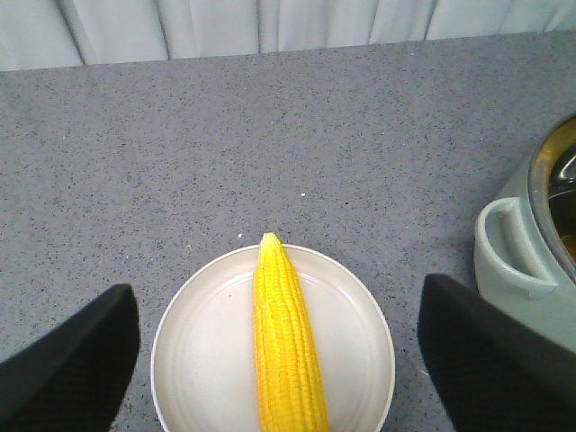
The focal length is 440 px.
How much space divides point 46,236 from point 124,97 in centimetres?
21.4

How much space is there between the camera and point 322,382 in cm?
36.2

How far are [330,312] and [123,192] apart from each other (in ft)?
0.861

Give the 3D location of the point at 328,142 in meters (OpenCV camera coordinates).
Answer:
(0.061, -0.065, 0.534)

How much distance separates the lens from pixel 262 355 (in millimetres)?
343

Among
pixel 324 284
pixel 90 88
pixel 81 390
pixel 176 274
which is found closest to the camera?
pixel 81 390

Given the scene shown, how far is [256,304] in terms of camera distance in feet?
1.212

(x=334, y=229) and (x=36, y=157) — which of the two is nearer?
(x=334, y=229)

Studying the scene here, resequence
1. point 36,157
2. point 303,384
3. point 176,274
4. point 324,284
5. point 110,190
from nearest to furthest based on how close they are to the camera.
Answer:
point 303,384
point 324,284
point 176,274
point 110,190
point 36,157

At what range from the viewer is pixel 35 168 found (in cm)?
52.1

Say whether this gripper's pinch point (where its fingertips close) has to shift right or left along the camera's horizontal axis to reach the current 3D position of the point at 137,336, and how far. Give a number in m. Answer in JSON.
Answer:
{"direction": "left", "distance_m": 0.037}

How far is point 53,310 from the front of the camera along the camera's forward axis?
41.7cm

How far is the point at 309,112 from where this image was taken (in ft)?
1.855

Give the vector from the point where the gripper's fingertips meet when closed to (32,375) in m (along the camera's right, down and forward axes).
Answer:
(-0.041, 0.000, -0.045)

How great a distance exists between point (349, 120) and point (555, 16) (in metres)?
0.351

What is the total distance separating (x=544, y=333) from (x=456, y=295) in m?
0.267

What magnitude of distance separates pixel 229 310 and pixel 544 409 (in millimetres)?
345

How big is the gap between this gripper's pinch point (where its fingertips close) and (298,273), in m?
0.297

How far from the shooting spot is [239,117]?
0.563 metres

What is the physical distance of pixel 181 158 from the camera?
0.524 m

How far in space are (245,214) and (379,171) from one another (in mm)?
160

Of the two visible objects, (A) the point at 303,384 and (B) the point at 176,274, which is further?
(B) the point at 176,274

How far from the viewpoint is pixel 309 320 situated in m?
0.367

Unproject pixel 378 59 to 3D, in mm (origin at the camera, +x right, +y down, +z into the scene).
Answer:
(140, -191, 626)

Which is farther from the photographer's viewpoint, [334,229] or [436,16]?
[436,16]

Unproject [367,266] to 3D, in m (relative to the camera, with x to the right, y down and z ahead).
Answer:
(0.087, 0.068, 0.434)

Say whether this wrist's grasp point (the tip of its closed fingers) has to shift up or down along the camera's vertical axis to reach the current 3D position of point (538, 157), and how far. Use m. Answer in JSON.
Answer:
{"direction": "up", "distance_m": 0.059}
